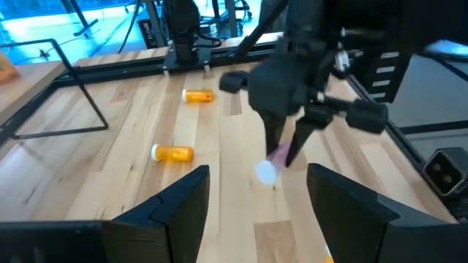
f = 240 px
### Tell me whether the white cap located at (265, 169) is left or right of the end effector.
Right.

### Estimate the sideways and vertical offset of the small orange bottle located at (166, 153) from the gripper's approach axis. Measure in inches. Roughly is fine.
Left 5 inches, down 4 inches.

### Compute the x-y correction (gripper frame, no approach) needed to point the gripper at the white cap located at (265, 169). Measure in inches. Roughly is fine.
Right 1 inch, down 3 inches.

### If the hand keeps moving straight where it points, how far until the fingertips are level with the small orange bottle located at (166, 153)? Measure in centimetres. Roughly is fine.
About 25 centimetres.

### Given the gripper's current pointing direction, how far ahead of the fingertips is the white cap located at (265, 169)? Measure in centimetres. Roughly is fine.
About 16 centimetres.

